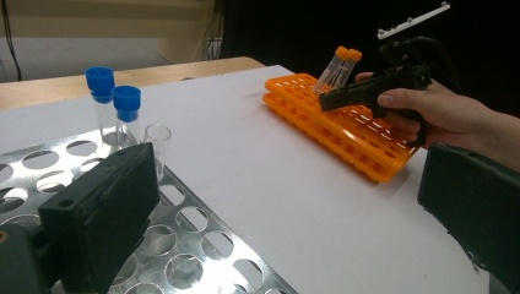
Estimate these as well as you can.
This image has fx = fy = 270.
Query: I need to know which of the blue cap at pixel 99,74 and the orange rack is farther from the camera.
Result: The orange rack is deeper.
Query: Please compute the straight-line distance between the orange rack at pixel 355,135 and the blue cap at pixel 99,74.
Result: I'd say 12.1 in.
